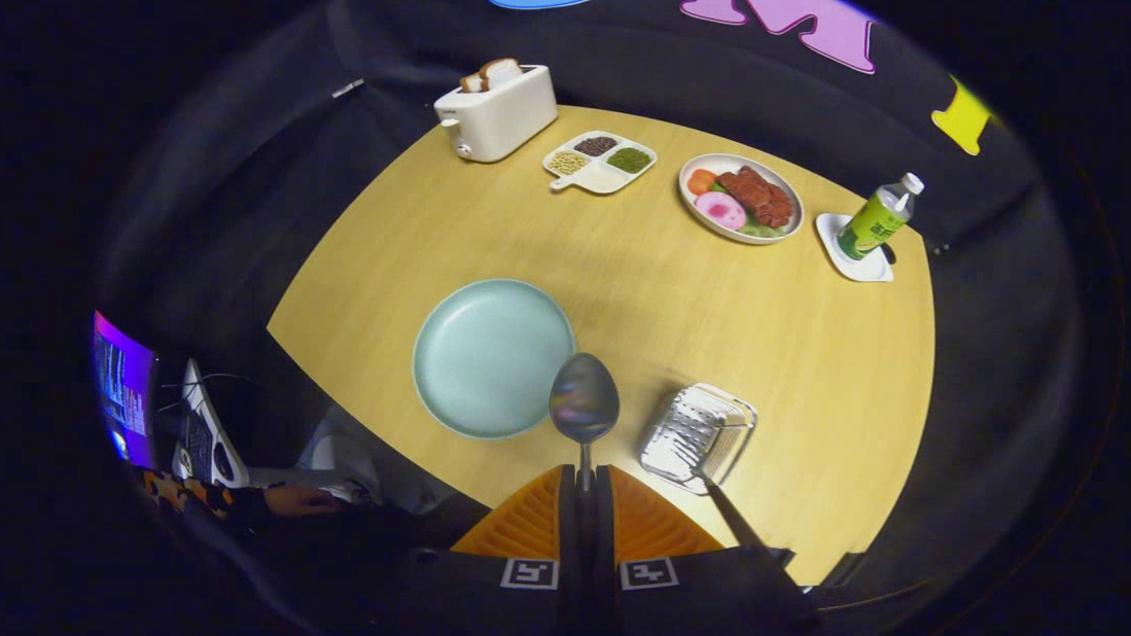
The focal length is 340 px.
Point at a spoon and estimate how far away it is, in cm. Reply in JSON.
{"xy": [584, 399], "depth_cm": 15.7}
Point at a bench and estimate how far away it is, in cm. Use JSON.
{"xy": [643, 294], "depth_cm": 41.3}
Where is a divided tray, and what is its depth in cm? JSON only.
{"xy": [599, 162], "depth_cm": 48.7}
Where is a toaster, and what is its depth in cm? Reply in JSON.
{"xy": [495, 111], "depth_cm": 40.9}
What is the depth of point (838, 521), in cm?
27.7
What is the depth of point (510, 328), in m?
0.408
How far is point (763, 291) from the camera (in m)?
0.399
